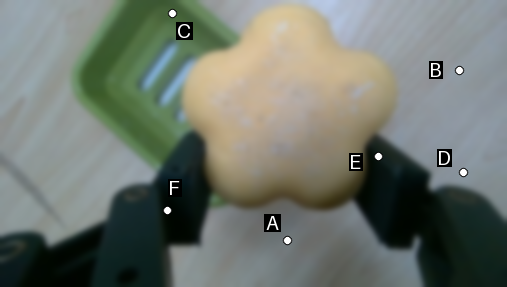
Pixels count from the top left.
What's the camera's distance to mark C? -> 17.2 cm, roughly.
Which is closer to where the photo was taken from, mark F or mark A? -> mark F
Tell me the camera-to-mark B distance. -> The camera is 16.3 cm from mark B.
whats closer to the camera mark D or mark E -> Mark E, it seems.
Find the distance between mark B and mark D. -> Just about 6.6 cm.
